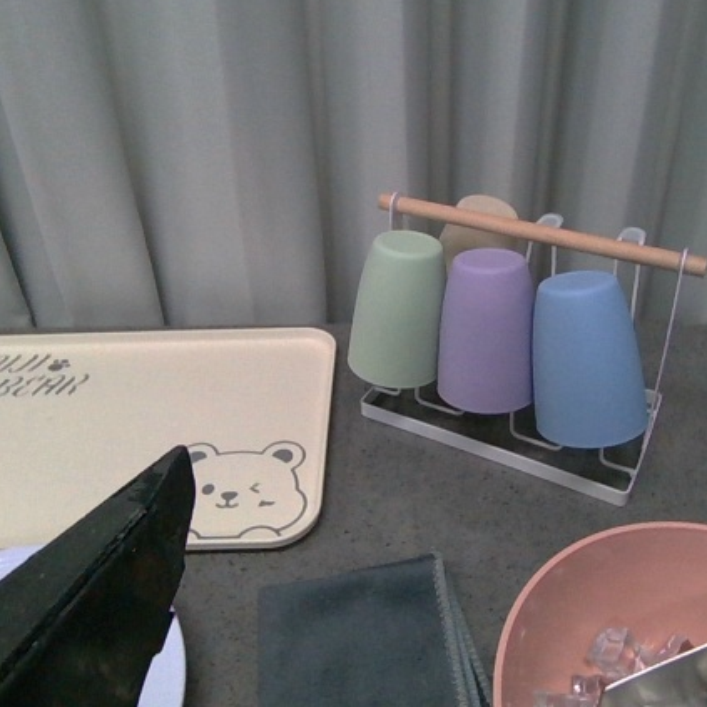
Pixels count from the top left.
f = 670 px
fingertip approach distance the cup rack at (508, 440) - 336 mm
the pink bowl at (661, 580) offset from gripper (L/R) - right: 130 mm
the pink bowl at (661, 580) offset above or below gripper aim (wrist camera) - down: 229 mm
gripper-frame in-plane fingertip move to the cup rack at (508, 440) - right: 77 mm / down: 285 mm
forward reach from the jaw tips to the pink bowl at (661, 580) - 158 mm
